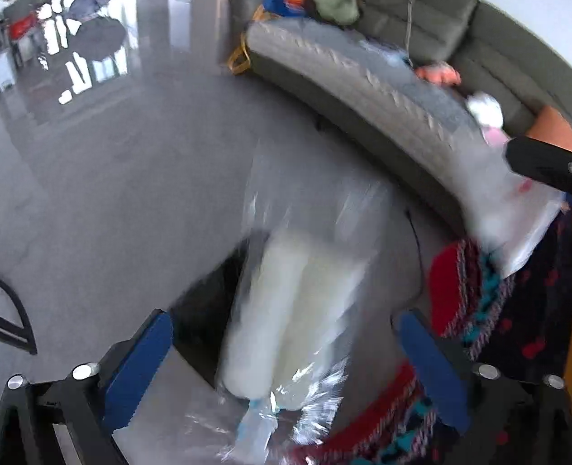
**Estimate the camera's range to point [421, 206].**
44.4 inches

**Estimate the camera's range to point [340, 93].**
37.5 inches

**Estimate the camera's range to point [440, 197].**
34.4 inches

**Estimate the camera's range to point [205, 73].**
58.1 inches

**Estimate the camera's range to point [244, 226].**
37.0 inches

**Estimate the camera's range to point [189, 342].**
21.2 inches

